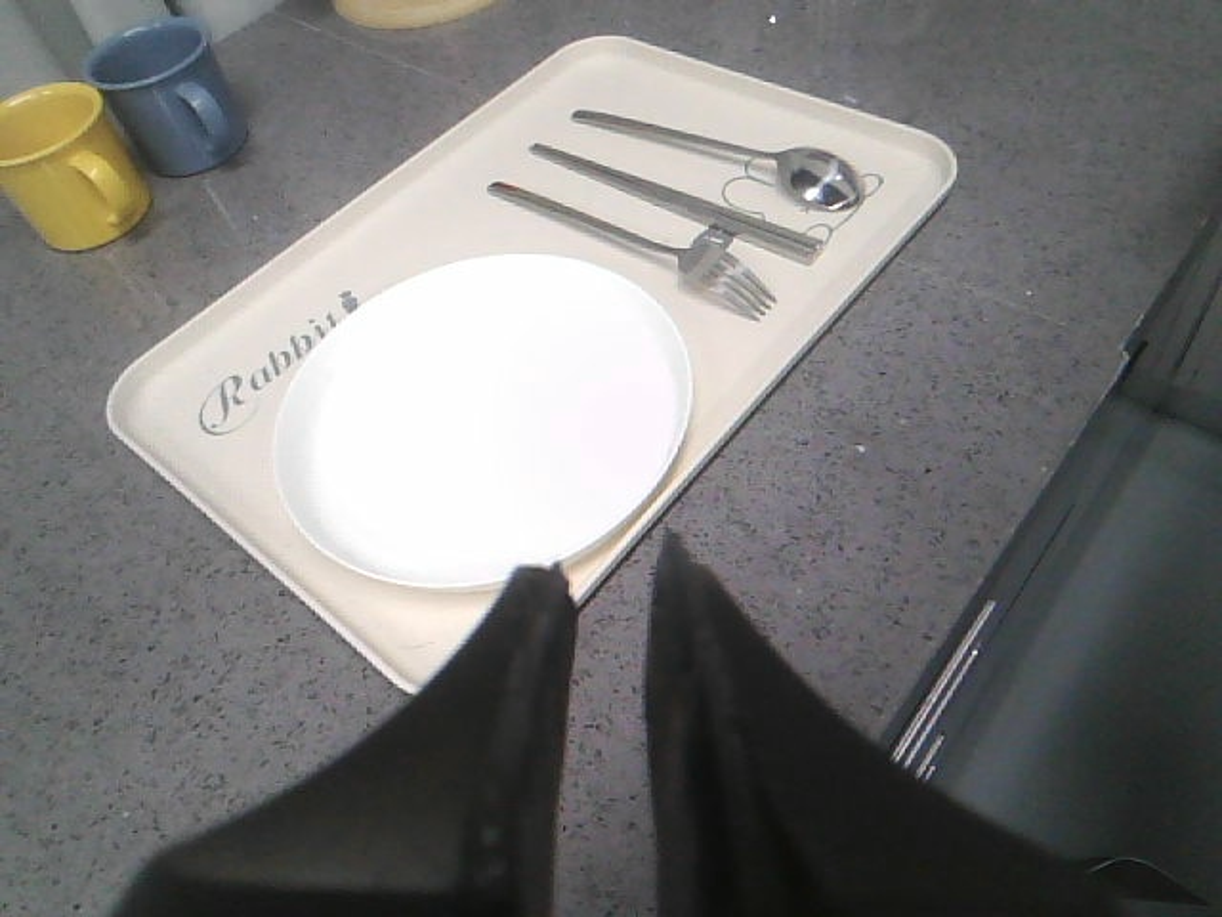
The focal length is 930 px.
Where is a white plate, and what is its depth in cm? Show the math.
Position in the image: (478, 428)
Endpoints: (282, 492), (684, 347)
Apparent size = sqrt((684 - 282)^2 + (492 - 347)^2) = 427 px
Real size ≈ 18.2 cm
Distance = focal length * real size / apparent size = 930 * 18.2 / 427 = 39.6 cm
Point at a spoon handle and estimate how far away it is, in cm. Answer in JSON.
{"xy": [583, 115], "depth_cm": 56.2}
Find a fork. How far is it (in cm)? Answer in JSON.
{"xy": [711, 268], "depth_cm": 46.3}
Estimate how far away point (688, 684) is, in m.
0.10
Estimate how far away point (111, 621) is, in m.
0.39
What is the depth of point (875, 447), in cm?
38.8
